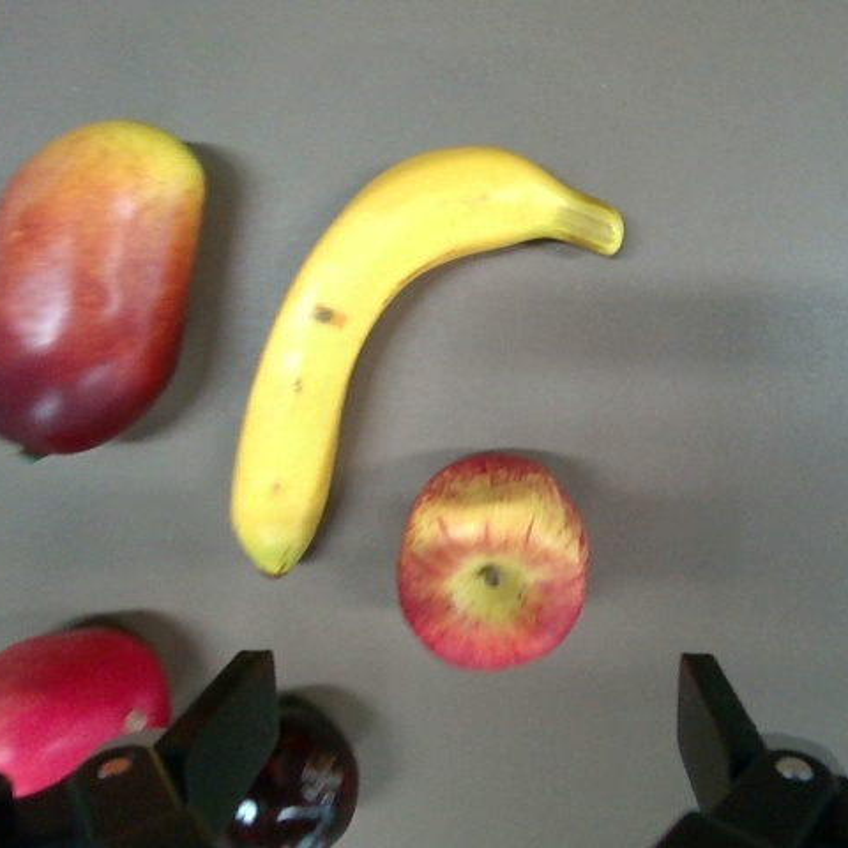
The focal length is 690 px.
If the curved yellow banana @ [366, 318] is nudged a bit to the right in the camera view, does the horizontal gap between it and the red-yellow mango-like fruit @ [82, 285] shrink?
no

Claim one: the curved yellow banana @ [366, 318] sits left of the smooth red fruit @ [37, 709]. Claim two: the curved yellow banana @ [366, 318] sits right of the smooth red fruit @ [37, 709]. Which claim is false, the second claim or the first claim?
the first claim

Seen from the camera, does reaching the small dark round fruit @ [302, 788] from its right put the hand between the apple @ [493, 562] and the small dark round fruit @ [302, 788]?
yes

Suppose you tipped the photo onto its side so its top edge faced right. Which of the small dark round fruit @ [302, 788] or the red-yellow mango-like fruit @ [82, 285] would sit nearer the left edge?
the small dark round fruit

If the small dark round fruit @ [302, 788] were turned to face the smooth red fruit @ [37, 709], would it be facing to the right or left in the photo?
left

